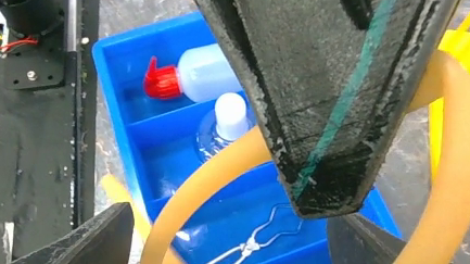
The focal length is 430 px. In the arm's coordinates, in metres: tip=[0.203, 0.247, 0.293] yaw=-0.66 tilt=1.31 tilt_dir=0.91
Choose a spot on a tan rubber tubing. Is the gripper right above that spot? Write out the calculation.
Tan rubber tubing: at (430, 248)
Spot straight below the gripper: (229, 215)
Gap right in the picture: about 0.033 m
Gap up in the picture: about -0.029 m
Picture right, in the arm's axes = (cos(yaw), sin(yaw)) = (cos(-0.66), sin(-0.66)) = (0.790, -0.613)
Picture up, in the arm's axes = (-sin(yaw), cos(yaw)) = (0.613, 0.790)
Move = gap right * picture right + gap up * picture up = 0.033 * (0.790, -0.613) + (-0.029) * (0.613, 0.790) = (0.008, -0.043) m
New position = tip + move = (0.203, 0.247) + (0.008, -0.043) = (0.211, 0.204) m
Length of the move = sqrt(0.008^2 + (-0.043)^2) = 0.044 m
Lined up (within 0.02 m)? 0.044 >= 0.02, so no
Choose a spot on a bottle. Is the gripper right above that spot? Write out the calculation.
Bottle: at (201, 76)
Spot straight below the gripper: (229, 215)
Gap right in the picture: about -0.030 m
Gap up in the picture: about 0.218 m
Picture right, in the arm's axes = (cos(yaw), sin(yaw)) = (cos(-0.66), sin(-0.66)) = (0.790, -0.613)
Picture up, in the arm's axes = (-sin(yaw), cos(yaw)) = (0.613, 0.790)
Move = gap right * picture right + gap up * picture up = -0.030 * (0.790, -0.613) + 0.218 * (0.613, 0.790) = (0.110, 0.191) m
New position = tip + move = (0.203, 0.247) + (0.110, 0.191) = (0.313, 0.438) m
Length of the move = sqrt(0.110^2 + 0.191^2) = 0.220 m
Lined up (within 0.02 m)? 0.220 >= 0.02, so no
